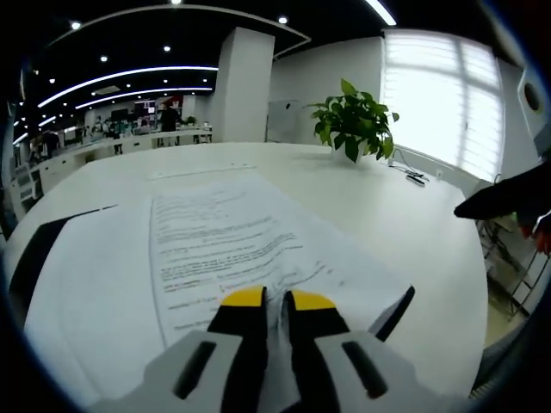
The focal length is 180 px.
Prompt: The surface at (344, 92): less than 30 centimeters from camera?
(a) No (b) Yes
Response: a

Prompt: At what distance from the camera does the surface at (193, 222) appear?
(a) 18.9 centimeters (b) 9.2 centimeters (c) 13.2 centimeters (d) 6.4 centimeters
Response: a

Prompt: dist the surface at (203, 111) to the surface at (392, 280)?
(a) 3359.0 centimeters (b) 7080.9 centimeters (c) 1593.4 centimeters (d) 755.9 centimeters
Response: d

